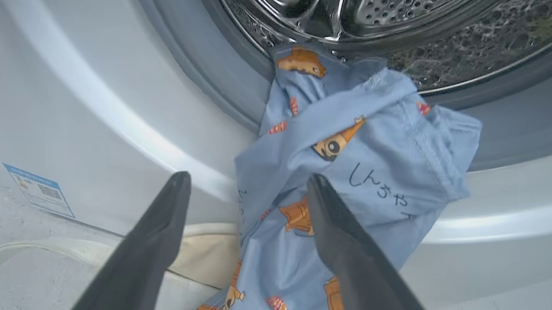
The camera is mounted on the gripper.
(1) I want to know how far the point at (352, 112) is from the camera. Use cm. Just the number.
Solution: 20.1
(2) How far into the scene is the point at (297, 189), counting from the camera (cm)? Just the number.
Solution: 22.8
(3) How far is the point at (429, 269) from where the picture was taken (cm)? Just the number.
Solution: 33.5
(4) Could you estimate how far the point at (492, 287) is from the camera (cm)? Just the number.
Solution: 34.6
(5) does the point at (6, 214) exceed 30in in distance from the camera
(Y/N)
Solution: N.
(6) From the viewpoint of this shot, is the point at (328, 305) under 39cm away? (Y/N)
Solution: Y.
